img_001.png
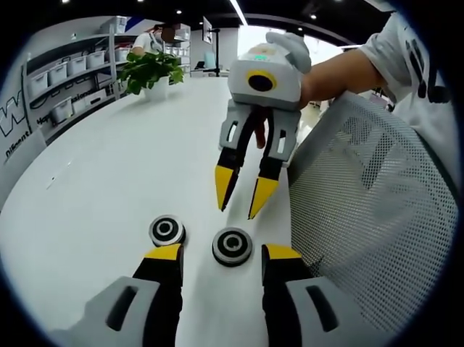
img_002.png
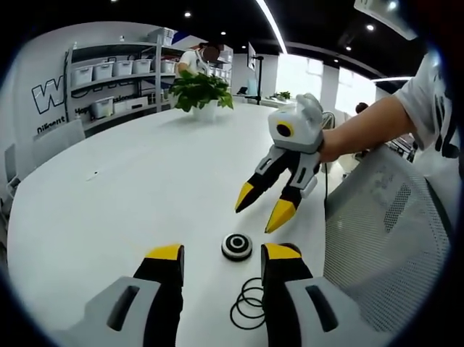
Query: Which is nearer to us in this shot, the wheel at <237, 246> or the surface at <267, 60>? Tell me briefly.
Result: The wheel at <237, 246> is closest.
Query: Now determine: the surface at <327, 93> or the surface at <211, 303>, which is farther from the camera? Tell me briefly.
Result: The surface at <327, 93> sits farther back.
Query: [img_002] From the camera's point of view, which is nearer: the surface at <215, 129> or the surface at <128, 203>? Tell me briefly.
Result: That would be the surface at <128, 203>.
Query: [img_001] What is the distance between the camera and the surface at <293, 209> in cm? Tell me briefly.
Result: That's 25.0cm.
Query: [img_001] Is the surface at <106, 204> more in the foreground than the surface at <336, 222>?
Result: nope
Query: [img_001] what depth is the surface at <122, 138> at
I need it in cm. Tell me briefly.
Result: The depth is 35.9cm.
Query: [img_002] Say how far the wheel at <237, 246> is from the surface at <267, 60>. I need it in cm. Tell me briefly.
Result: Estimated: 597.7cm.
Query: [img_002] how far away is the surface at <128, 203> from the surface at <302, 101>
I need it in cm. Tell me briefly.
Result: That's roughly 35.4cm.
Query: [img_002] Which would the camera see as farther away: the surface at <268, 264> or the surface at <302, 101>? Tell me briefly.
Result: The more distant is the surface at <302, 101>.
